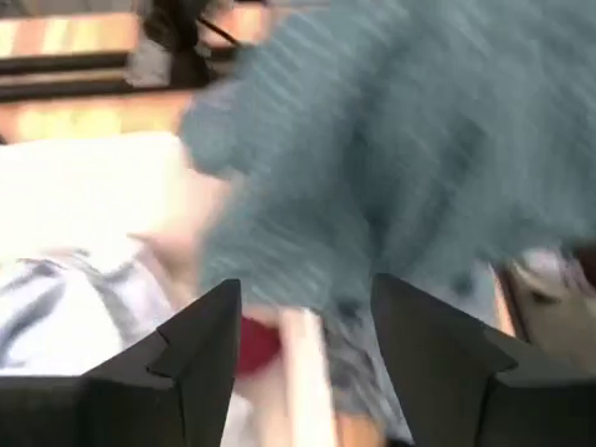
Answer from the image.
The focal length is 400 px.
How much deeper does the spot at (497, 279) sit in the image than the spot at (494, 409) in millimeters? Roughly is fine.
By about 408 mm.
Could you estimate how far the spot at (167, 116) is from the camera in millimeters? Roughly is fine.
Roughly 568 mm from the viewpoint.
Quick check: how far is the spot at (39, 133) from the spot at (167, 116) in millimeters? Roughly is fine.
Roughly 181 mm.
